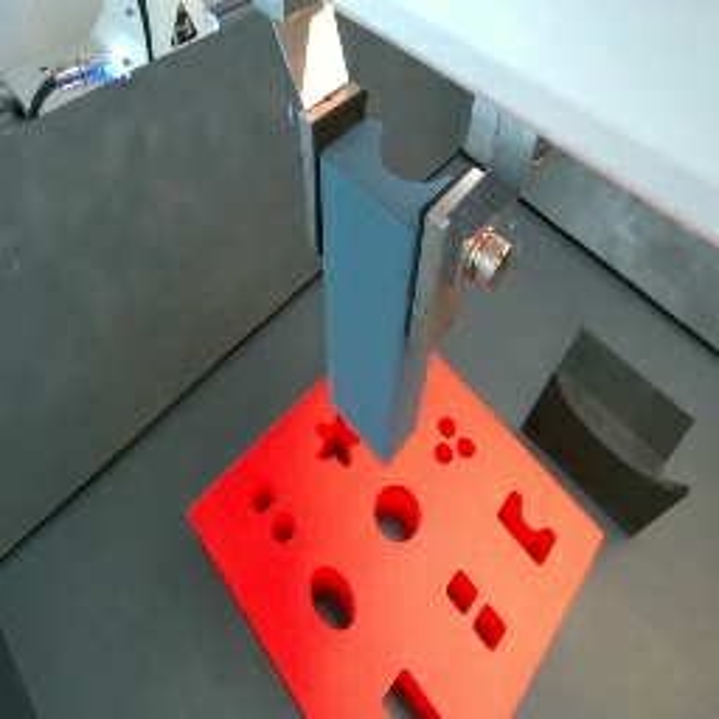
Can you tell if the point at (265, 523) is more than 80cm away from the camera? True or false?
False.
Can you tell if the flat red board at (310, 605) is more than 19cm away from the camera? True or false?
True.
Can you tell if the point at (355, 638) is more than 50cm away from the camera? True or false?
False.
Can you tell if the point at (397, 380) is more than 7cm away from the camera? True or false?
True.
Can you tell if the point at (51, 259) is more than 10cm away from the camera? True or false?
True.
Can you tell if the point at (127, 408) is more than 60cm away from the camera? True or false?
False.
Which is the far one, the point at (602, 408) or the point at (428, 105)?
point at (428, 105)
